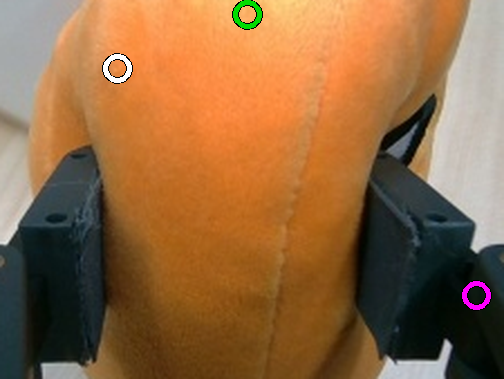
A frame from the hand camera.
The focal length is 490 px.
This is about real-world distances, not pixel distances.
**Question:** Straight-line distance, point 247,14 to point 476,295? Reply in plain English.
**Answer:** Point 247,14 and point 476,295 are 6 centimeters apart.

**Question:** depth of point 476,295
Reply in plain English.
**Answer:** Looking through the camera, point 476,295 is about 8 centimeters away.

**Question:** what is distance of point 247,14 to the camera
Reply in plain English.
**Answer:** Point 247,14 is at a depth of 8 centimeters.

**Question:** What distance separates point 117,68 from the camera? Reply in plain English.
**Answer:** Point 117,68 has a depth from the camera of 8 centimeters.

